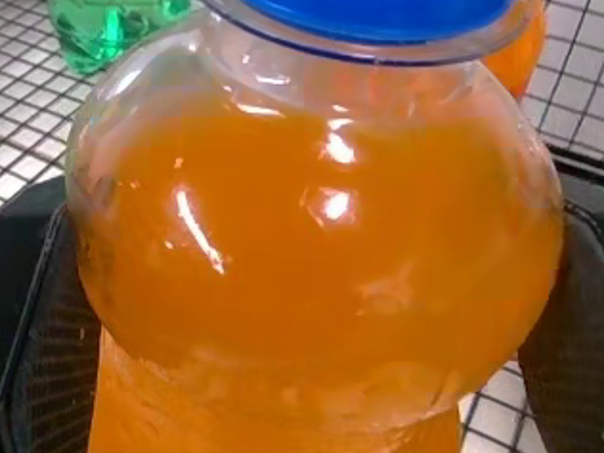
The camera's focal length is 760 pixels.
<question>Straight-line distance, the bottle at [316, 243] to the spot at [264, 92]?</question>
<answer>0.6 in</answer>
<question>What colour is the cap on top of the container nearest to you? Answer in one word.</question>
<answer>Blue</answer>
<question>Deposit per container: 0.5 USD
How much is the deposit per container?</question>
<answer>The deposit is 0.5 USD per container.</answer>
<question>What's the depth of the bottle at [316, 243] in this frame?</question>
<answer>2.7 in</answer>
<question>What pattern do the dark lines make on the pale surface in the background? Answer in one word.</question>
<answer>Grid</answer>
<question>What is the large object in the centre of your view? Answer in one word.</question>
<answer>Bottle</answer>
